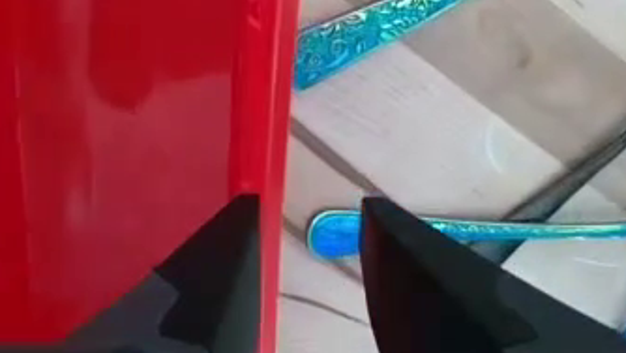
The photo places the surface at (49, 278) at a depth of 23 centimeters.
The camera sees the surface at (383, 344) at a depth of 10 centimeters.
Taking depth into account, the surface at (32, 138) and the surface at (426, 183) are 15 centimeters apart.
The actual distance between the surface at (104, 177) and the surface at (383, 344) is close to 15 centimeters.
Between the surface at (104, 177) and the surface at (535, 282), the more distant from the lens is the surface at (535, 282).
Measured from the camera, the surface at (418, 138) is 23 centimeters away.
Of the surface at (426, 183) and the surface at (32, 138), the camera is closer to the surface at (32, 138).
